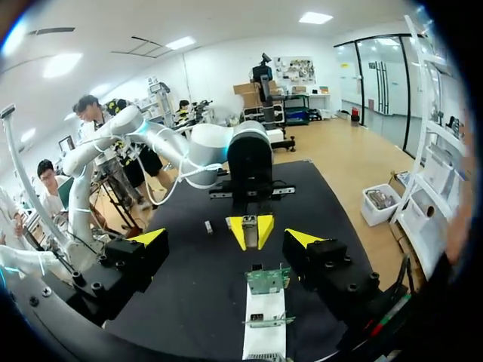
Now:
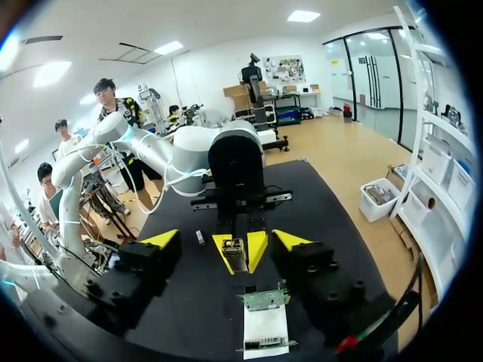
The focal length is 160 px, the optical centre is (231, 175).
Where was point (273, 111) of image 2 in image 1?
[282, 111]
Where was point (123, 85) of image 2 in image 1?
[133, 78]
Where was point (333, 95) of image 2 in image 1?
[342, 98]
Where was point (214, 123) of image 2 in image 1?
[222, 119]
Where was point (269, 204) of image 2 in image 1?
[275, 195]
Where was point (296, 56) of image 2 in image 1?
[307, 58]
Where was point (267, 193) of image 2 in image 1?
[274, 186]
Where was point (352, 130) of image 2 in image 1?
[358, 134]
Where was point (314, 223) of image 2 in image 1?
[314, 220]
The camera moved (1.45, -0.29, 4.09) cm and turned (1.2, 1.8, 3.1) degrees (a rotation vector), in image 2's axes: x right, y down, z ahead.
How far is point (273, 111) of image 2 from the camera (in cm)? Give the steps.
In image 1: (282, 111)
Lens distortion: too large to triangulate
Depth ≈ 304.7 cm
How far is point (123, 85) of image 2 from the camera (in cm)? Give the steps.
In image 1: (133, 78)
Lens distortion: too large to triangulate
Depth ≈ 309.8 cm
